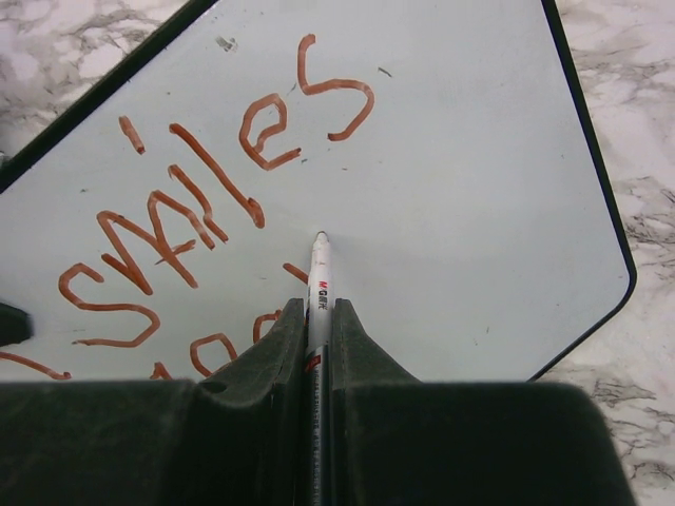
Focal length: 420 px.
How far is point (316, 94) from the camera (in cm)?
15.9
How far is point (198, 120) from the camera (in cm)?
15.0
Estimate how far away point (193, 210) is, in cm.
16.3
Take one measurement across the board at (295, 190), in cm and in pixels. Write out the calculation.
Actual size ≈ 28.7 cm
Edges: (6, 190), (610, 190)
Size in the image = 610 - 6 = 604 px
